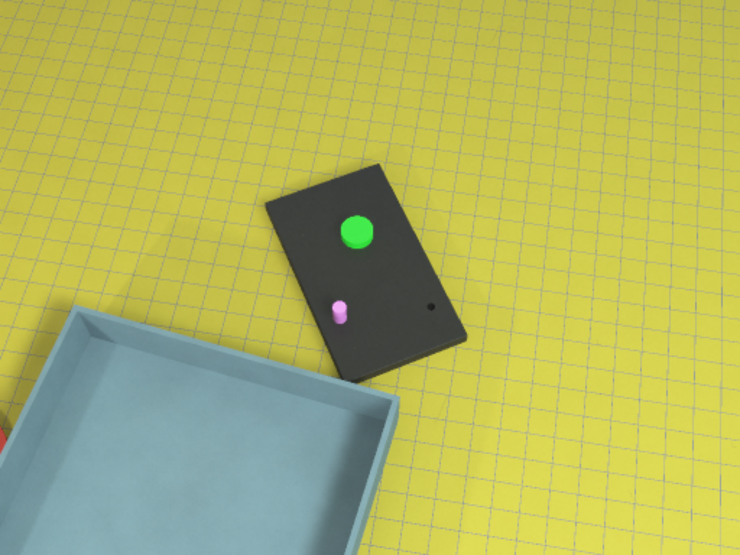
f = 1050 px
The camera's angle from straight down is 29°.
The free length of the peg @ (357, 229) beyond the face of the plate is 0.3 inches.
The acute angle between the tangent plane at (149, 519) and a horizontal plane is 0°.
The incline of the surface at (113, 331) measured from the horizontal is 90°.
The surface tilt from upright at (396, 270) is 90°.
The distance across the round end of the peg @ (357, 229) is 0.9 inches.
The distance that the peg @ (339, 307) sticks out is 0.7 inches.
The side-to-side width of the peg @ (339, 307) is 0.4 inches.
